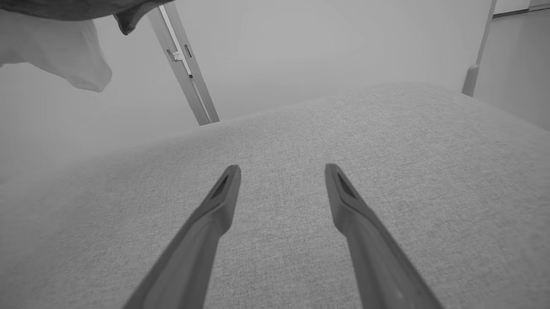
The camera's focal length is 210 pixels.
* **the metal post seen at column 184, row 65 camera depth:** 25.7 in.
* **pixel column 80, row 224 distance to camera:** 10.1 in.
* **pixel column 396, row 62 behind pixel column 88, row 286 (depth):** 20.2 in.
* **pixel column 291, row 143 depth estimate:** 12.0 in.
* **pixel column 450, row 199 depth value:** 7.4 in.
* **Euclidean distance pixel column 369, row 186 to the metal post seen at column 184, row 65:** 25.7 in.
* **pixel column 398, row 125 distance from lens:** 11.6 in.
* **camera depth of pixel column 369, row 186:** 8.6 in.
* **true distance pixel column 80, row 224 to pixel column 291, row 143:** 11.4 in.
